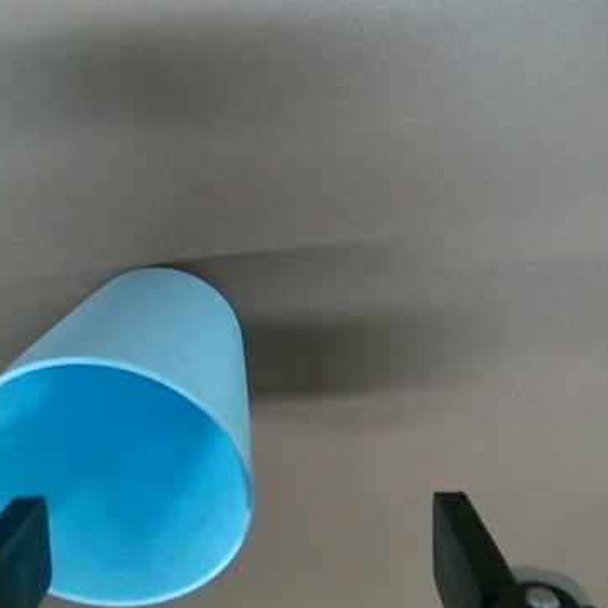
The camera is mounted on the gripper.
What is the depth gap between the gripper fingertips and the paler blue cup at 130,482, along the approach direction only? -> ~3.6 cm.
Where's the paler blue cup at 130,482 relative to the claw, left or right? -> Left.
